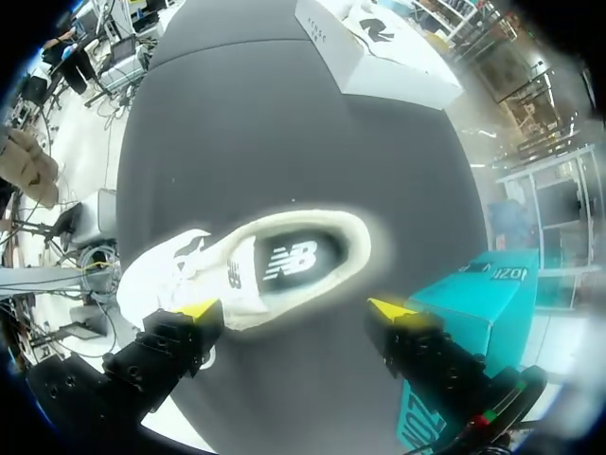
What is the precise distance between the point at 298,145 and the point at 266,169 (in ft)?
0.19

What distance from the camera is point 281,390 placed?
21.9 centimetres

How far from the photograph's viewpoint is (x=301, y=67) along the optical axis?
0.28 meters

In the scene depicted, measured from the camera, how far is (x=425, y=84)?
242mm

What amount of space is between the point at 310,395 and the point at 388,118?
0.48 meters

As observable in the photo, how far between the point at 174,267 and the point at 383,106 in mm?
402

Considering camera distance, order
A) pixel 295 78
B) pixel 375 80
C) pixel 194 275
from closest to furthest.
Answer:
pixel 194 275 < pixel 375 80 < pixel 295 78

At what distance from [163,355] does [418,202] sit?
1.148 ft

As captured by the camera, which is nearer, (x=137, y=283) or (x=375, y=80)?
(x=137, y=283)

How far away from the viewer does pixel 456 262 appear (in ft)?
0.93

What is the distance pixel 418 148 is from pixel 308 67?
0.25 m

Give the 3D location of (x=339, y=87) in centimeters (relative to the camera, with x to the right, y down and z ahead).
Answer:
(7.5, -24.9, 28.1)

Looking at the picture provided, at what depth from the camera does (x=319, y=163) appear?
260 mm

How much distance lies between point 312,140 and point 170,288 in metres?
0.25

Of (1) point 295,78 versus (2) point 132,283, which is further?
(1) point 295,78

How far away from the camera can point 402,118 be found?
29.7cm

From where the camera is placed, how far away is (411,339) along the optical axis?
0.191ft

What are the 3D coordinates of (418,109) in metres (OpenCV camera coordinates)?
(0.260, -0.256, 0.310)

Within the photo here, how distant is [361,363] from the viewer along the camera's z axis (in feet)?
0.79

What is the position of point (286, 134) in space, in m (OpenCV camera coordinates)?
(-0.015, -0.134, 0.258)

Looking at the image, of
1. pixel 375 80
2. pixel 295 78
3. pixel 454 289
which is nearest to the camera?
pixel 454 289

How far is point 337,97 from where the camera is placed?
280 millimetres

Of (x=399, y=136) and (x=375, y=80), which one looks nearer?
(x=375, y=80)
